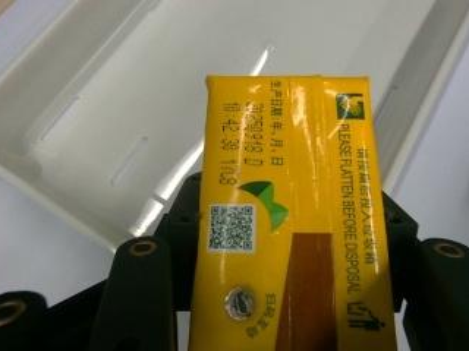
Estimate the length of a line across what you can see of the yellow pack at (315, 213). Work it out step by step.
Real span ≈ 4.4 cm
Edges: (201, 213), (381, 213)
Span in pixels = 381 − 201 = 180 px
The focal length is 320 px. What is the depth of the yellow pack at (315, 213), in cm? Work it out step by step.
Depth = focal length × real span ÷ span in pixels = 320 × 4.4 ÷ 180 = 7.8 cm
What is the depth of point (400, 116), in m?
0.193
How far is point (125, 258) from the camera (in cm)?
6.7
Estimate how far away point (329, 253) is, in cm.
7.4
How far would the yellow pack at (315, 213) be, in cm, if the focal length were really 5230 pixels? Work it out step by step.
Depth = focal length × real span ÷ span in pixels = 5230 × 4.4 ÷ 180 = 127.8 cm
